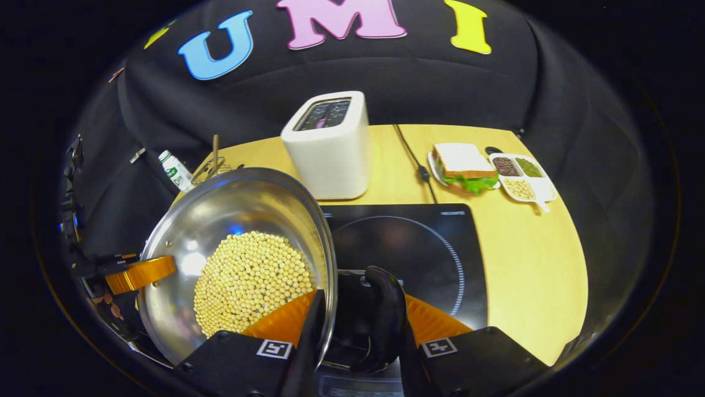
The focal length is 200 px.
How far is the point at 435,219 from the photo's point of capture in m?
0.274

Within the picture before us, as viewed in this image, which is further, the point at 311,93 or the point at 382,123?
the point at 382,123

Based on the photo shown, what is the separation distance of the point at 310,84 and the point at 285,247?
2.051ft

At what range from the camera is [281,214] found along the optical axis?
19.5 centimetres

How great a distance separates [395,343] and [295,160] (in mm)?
318

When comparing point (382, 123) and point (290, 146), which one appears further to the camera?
point (382, 123)

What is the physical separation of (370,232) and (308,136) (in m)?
0.183

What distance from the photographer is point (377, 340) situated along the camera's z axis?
7.6cm

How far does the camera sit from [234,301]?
15.8 cm

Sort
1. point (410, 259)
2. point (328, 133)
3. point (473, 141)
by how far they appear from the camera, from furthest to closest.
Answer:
point (473, 141)
point (328, 133)
point (410, 259)

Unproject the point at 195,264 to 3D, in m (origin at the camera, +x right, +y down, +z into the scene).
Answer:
(-0.209, 0.096, 0.192)

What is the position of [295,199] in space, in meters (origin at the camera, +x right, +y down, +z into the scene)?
(-0.048, 0.000, 0.165)

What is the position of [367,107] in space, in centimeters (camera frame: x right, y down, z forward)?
(5.2, -35.7, 63.1)

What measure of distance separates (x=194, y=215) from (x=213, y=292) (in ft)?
0.366

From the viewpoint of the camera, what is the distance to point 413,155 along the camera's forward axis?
0.447 metres

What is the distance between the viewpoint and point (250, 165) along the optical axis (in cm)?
56.1

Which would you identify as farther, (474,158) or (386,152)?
(386,152)

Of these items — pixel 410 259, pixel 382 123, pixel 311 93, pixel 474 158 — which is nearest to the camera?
pixel 410 259

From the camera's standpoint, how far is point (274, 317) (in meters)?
0.087

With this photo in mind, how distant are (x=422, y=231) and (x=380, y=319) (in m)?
0.194

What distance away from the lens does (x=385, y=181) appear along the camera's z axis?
0.412 metres

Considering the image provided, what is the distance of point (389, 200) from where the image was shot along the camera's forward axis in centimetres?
37.6

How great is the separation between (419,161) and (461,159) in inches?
4.19
